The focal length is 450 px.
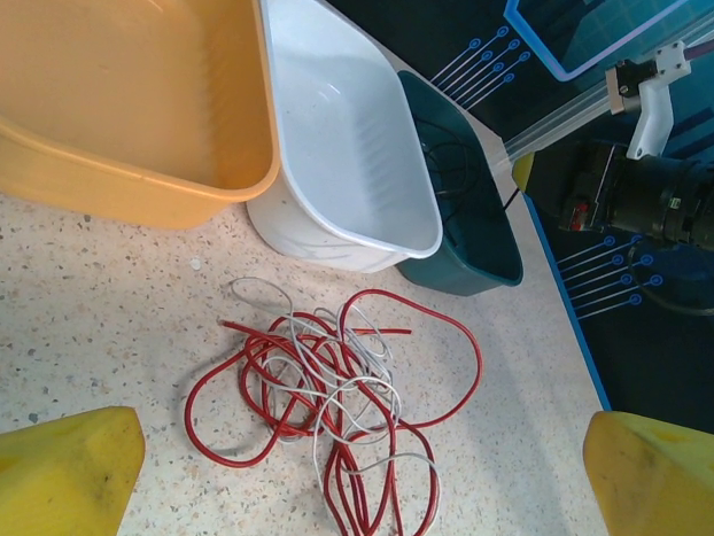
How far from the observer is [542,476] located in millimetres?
462

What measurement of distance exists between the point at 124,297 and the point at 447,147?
44.8 centimetres

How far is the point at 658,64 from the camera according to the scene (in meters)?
0.30

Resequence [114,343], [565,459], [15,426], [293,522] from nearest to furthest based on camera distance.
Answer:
[15,426]
[114,343]
[293,522]
[565,459]

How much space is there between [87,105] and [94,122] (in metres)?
0.01

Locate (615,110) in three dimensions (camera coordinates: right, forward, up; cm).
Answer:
(19.1, 32.7, 11.6)

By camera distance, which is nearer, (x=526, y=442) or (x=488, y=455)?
(x=488, y=455)

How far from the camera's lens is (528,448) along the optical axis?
1.530 ft

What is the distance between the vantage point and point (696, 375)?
65.5 centimetres

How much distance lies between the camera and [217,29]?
1.134ft

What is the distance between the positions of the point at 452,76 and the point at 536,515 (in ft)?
2.08

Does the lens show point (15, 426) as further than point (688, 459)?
Yes

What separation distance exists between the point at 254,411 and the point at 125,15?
0.943 feet

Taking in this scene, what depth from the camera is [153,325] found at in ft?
0.79

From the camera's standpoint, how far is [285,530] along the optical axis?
0.24 metres

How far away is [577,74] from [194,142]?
2.390 feet

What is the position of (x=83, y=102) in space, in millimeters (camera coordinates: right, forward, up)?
(-163, 263, 98)

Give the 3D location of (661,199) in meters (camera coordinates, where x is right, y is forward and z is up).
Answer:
(0.208, 0.303, 0.047)

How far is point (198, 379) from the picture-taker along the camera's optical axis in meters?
0.25

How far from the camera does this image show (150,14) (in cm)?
33.1

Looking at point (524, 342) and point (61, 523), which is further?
point (524, 342)

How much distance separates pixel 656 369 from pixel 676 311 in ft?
0.31

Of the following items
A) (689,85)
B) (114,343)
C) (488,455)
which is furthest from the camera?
(689,85)
